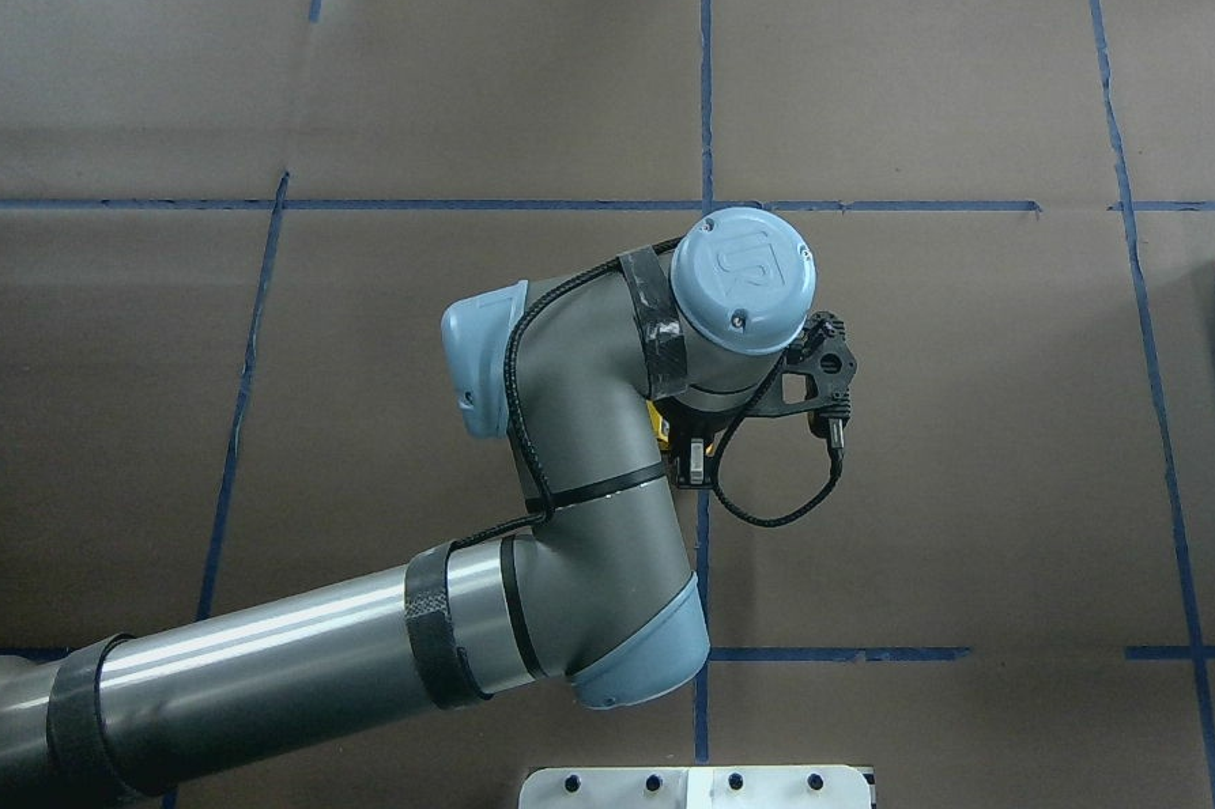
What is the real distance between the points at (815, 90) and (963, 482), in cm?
40.4
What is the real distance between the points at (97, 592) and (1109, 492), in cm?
83.2
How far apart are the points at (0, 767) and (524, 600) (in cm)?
24.6
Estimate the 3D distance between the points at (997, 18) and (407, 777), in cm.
87.6
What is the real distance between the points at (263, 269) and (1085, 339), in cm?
74.6
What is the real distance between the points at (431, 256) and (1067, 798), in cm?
69.7
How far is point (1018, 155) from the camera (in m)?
0.925
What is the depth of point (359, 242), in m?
0.884
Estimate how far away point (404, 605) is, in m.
0.464
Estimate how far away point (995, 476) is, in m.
0.812
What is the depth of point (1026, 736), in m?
0.737
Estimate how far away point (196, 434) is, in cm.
81.6
